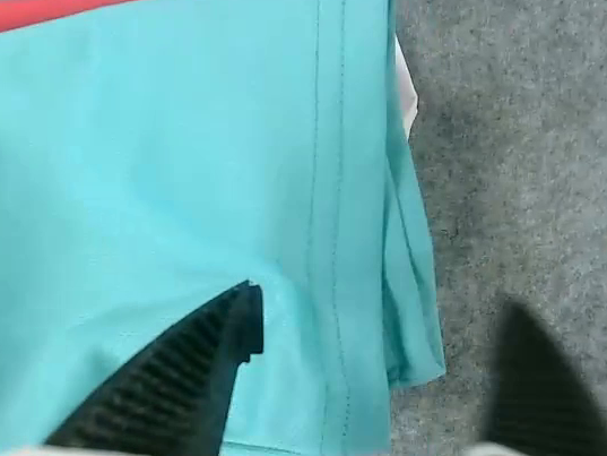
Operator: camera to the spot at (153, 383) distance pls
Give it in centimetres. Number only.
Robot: 9.5
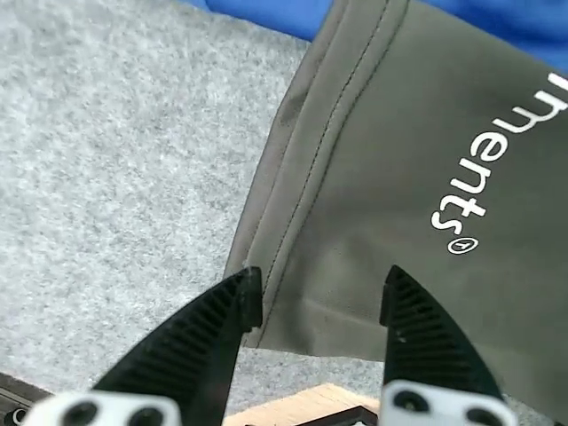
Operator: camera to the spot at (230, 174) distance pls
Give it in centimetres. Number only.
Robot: 16.9
